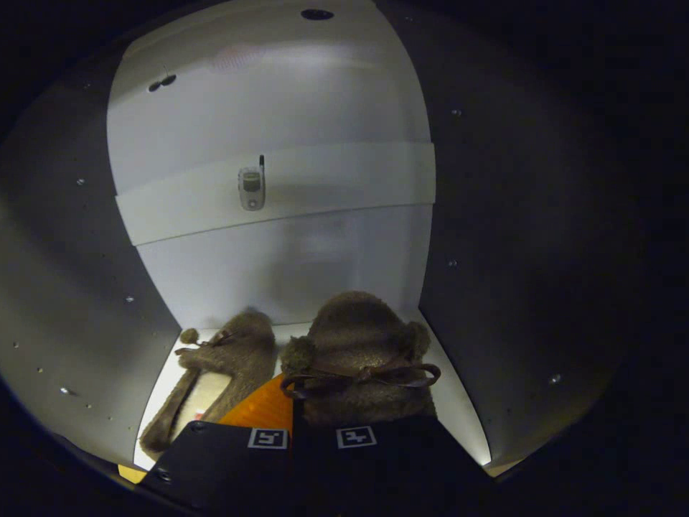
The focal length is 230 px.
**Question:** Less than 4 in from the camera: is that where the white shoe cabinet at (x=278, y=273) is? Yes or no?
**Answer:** no

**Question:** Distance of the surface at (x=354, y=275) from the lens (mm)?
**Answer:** 261 mm

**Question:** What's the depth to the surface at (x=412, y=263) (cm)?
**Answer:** 26.4 cm

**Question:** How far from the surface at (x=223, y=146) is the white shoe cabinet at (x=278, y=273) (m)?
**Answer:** 0.161 m

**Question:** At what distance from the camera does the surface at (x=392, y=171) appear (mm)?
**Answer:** 206 mm

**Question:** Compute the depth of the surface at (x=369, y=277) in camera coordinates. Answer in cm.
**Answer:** 26.5 cm

